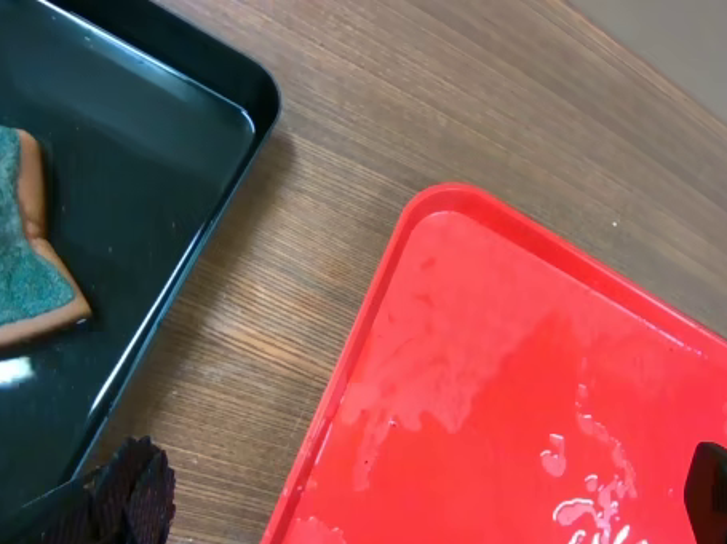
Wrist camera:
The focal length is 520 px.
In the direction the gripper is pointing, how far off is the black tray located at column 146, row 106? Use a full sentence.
The remaining forward travel before the fingers are even with the black tray located at column 146, row 106 is 22.4 cm.
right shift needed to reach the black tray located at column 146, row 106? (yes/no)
no
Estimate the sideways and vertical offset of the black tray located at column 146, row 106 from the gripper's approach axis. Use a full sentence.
Aligning the claw with the black tray located at column 146, row 106 in the gripper's frame takes 15.4 cm to the left and 3.8 cm up.
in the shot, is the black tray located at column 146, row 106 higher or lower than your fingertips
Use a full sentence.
In the shot, the black tray located at column 146, row 106 appears higher than the fingertips.
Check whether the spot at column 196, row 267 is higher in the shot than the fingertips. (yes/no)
Yes.
